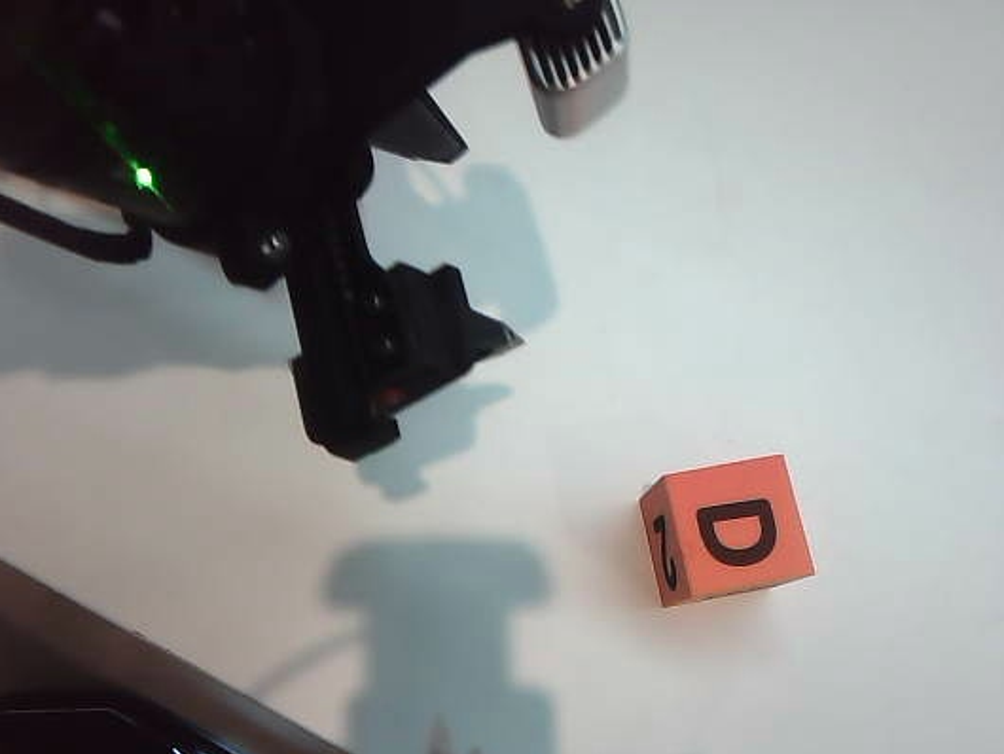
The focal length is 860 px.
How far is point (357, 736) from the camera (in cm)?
35.9
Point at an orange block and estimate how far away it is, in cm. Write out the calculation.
Pixel: (730, 529)
Endpoints: (648, 545), (800, 514)
Size in the image = sqrt((800 - 648)^2 + (545 - 514)^2) = 155 px
Physical size: about 6.7 cm
Depth = focal length * physical size / size in the image = 860 * 6.7 / 155 = 37.2 cm
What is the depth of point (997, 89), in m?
0.47
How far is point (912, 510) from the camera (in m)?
0.41
